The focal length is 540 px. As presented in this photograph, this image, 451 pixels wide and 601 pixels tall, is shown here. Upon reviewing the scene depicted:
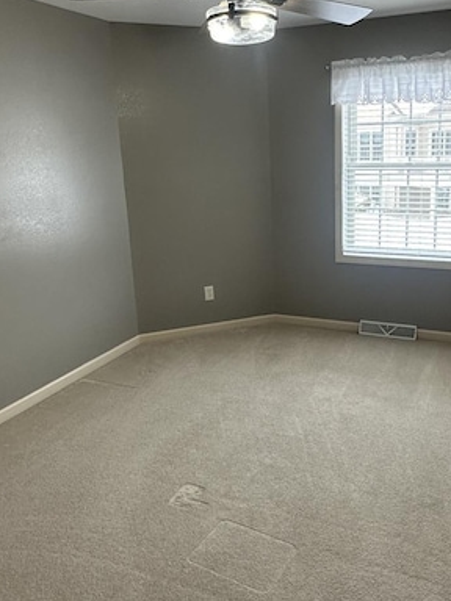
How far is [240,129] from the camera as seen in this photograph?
4.13 metres

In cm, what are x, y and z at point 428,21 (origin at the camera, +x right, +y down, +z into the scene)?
(141, -195, 344)

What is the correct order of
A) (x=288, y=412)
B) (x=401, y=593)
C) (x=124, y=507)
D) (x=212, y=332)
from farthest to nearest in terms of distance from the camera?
(x=212, y=332) > (x=288, y=412) > (x=124, y=507) > (x=401, y=593)

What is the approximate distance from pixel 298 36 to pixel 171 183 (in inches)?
58.3

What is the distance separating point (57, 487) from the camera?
8.71 ft

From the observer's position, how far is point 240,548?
2.16 metres

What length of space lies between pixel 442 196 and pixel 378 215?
0.50 m

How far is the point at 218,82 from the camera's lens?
3993 mm

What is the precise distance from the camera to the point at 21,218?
3.29 m

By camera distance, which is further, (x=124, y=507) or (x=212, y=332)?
(x=212, y=332)

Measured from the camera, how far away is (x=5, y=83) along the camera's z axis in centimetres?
309

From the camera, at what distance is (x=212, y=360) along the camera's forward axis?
3952mm

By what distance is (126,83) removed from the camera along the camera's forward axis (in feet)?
12.6

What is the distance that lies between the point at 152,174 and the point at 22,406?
182cm

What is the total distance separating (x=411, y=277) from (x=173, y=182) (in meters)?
1.97

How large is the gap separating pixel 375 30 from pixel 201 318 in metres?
2.58

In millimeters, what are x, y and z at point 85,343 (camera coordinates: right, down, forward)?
(-939, 272, 3870)

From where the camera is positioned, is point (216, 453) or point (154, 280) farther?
point (154, 280)

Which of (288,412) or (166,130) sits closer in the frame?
(288,412)

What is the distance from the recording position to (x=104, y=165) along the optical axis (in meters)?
3.83

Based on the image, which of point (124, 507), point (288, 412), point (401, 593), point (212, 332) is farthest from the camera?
point (212, 332)

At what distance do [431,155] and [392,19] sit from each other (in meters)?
1.01

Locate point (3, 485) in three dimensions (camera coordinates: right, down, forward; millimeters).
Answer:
(-1009, 846, 2708)
